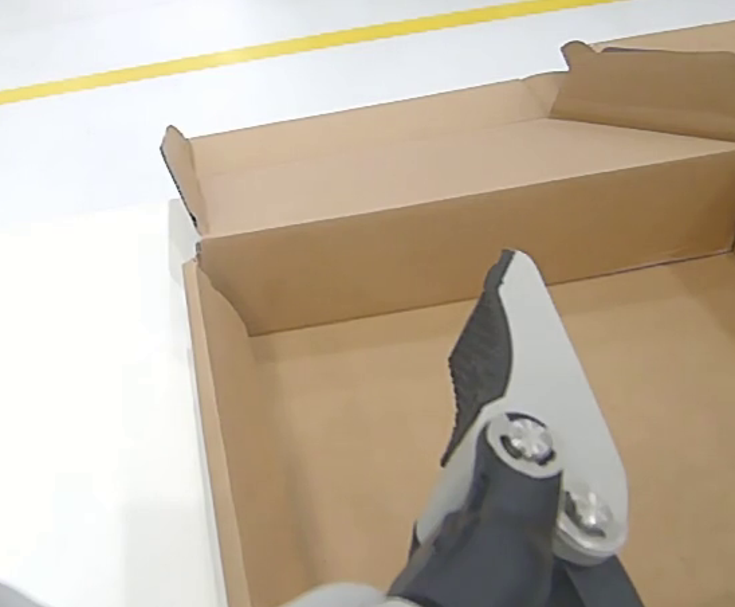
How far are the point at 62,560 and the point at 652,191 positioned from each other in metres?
0.366

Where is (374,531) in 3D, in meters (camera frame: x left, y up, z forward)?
(-0.002, -0.100, 0.309)

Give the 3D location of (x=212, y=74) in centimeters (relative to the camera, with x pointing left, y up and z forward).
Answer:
(45.3, 70.6, 190.1)

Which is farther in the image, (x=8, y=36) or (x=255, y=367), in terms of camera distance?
(x=8, y=36)

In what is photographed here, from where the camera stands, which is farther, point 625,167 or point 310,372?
point 625,167

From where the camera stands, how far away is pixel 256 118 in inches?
68.79

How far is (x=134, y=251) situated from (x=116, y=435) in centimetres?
14.4

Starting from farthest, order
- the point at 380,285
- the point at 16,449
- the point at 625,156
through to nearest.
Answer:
the point at 625,156
the point at 380,285
the point at 16,449

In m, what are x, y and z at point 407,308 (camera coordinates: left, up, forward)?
(-0.022, -0.002, 0.398)

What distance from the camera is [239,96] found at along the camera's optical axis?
5.973 feet

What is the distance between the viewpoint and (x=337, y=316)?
1.272ft

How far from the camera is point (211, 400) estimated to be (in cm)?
26.9

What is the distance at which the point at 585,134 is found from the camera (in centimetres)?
49.1

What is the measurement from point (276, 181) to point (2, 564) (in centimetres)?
29.0

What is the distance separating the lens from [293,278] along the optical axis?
0.368 m

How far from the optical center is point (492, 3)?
2219 millimetres

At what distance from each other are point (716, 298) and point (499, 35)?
183.7cm

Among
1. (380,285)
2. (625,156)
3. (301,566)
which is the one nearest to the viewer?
(301,566)

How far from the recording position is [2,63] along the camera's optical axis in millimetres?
1953

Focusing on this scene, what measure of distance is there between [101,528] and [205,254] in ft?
0.491

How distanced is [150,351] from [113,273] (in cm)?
7.5

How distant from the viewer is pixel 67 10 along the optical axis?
2.231 meters

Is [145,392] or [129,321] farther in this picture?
[129,321]
